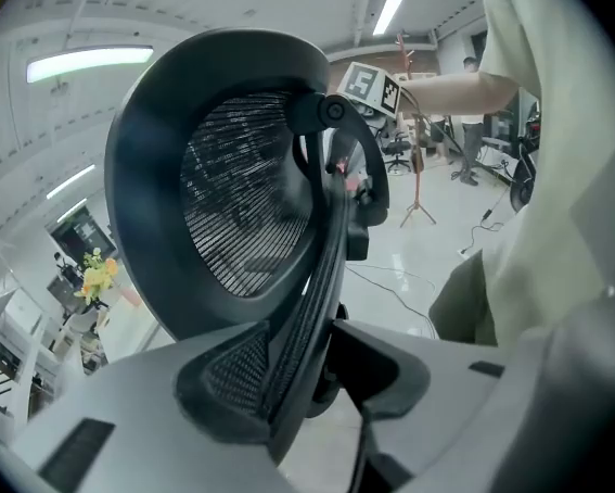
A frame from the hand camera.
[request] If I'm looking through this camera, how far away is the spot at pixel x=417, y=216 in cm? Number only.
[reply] 175
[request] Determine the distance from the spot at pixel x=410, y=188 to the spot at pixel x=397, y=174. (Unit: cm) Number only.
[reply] 65
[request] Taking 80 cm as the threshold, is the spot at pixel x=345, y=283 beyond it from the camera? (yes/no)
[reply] yes
